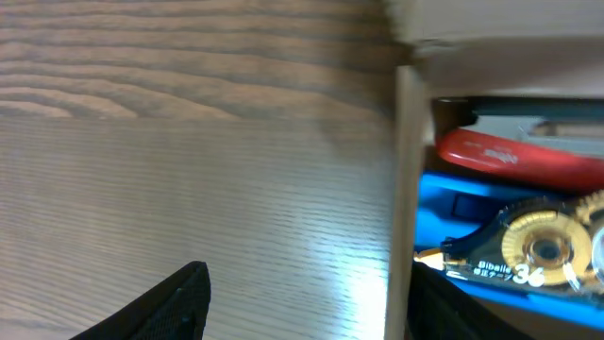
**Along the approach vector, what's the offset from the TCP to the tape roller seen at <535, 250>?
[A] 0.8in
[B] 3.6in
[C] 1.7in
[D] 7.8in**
A

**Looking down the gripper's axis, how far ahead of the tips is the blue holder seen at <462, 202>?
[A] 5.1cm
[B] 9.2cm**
A

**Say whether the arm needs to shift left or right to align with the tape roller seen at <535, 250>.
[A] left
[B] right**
B

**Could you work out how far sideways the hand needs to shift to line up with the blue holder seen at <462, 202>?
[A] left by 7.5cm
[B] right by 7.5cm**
B

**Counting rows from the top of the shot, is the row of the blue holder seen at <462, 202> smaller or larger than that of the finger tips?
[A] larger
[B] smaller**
B

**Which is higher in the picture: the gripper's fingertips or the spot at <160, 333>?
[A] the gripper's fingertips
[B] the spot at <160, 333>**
A

